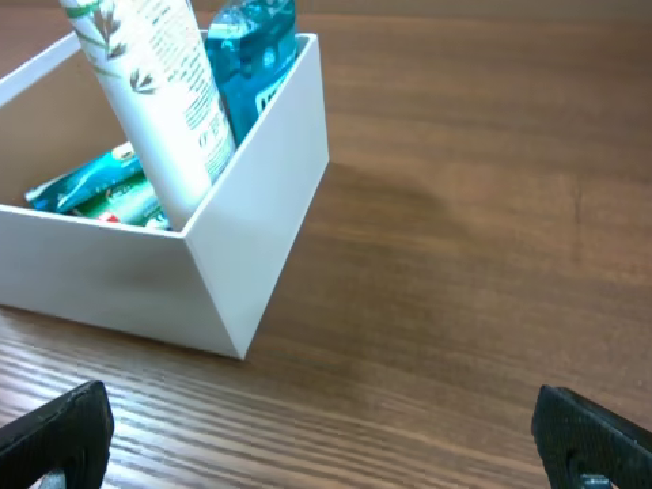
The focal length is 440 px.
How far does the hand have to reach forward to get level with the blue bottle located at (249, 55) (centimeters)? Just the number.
17.6
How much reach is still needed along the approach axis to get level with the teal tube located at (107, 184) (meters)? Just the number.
0.214
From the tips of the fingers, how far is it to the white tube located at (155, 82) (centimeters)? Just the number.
14.2
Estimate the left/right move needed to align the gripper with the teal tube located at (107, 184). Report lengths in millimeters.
left by 155
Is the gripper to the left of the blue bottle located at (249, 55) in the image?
No
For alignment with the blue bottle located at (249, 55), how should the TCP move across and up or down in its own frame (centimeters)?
left by 4.5 and up by 6.5
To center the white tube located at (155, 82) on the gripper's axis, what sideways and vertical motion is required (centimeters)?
left by 7.0 and up by 5.7
